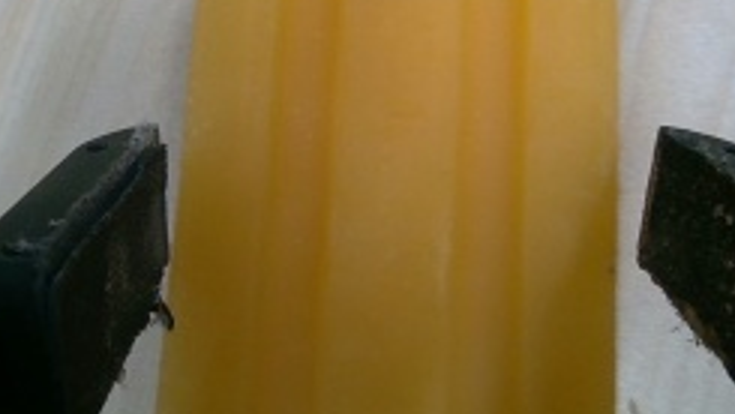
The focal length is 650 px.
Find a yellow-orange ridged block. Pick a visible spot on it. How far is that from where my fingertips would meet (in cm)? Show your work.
Where the fingertips would meet: pixel (403, 166), depth: about 11.4 cm
Yellow-orange ridged block: pixel (388, 349), depth: about 10.0 cm
Ahead = object depth - fingertip depth = 10.0 - 11.4 = -1.4 cm
Right of the fingertips: about -0.3 cm
Down from the fingertips: about 2.7 cm
Straight-line distance = sqrt(ahead^2 + right^2 + down^2) = sqrt((-1.4)^2 + (-0.3)^2 + 2.7^2) = 3.1 cm
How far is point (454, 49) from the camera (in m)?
0.107
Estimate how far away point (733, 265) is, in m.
0.079
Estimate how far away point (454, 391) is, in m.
0.099
